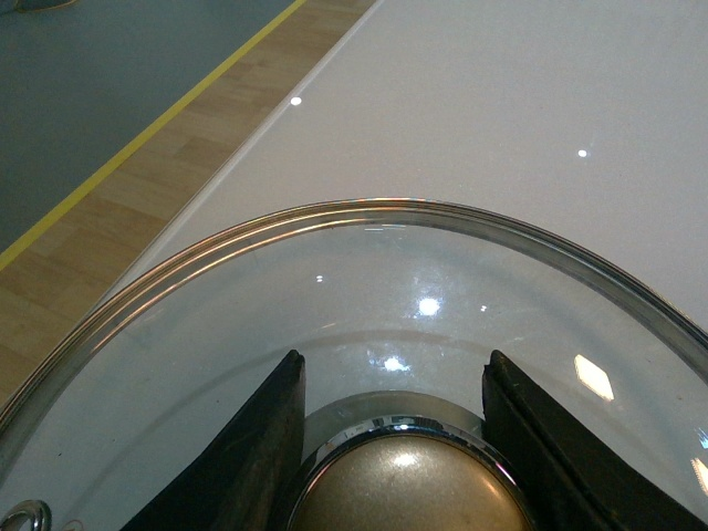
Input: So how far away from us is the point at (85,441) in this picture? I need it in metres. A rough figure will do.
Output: 0.14 metres
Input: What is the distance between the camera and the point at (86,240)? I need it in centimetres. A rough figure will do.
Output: 125 centimetres
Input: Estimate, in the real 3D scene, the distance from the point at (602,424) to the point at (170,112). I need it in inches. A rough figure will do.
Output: 71 inches
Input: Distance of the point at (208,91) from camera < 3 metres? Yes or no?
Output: yes
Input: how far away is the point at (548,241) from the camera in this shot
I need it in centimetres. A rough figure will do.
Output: 16 centimetres
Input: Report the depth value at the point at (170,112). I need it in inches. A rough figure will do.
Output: 65 inches
